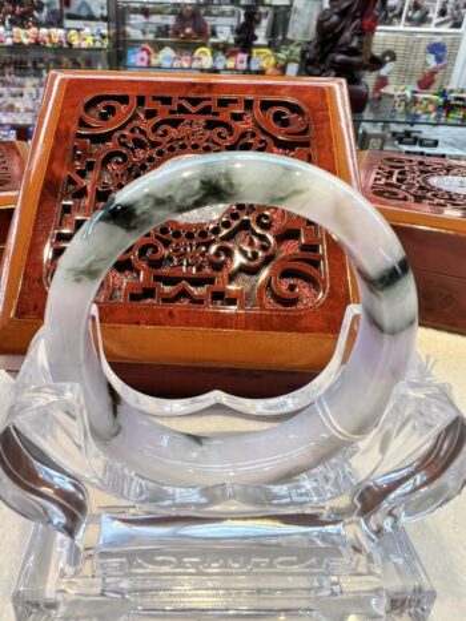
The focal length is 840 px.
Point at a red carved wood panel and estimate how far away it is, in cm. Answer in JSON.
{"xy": [187, 248], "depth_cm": 25.3}
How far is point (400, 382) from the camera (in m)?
0.207
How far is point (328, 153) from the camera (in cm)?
26.2
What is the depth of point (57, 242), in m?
0.249
